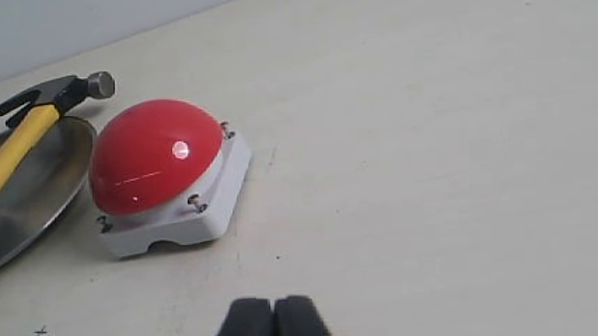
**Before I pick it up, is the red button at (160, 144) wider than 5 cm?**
yes

